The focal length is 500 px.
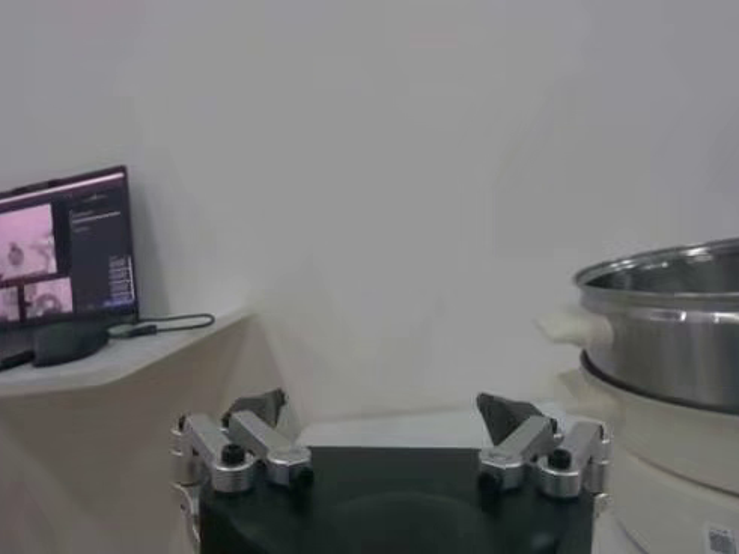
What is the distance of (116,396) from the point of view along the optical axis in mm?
872

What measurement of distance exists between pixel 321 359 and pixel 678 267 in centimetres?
50.9

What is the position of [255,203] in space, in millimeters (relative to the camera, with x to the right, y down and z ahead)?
(-184, -117, 792)

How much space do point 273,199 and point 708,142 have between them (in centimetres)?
61.6

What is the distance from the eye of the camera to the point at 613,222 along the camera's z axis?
2.252ft

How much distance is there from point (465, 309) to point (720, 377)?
17.60 inches

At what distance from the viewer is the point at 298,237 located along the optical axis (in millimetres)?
782

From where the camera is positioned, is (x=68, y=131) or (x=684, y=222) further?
(x=68, y=131)

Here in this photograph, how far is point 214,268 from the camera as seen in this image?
0.815m

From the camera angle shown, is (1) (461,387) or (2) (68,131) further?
(2) (68,131)

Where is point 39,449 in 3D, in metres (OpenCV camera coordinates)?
(-0.624, 0.326, 0.919)

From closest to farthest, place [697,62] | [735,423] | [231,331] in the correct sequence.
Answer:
[735,423] → [697,62] → [231,331]

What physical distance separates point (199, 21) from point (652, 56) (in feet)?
2.201

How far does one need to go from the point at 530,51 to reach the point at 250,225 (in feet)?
1.598

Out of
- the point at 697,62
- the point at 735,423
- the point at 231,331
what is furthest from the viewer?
the point at 231,331

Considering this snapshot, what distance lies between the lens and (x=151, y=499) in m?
0.886

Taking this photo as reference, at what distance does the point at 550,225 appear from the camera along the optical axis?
0.705 m

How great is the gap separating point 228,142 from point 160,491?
2.058ft

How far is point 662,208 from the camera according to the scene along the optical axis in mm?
670

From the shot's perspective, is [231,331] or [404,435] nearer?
[404,435]

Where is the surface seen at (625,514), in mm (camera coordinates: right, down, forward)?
(204, 189, 392)

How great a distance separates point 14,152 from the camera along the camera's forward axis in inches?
34.36

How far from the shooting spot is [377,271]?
0.762 meters
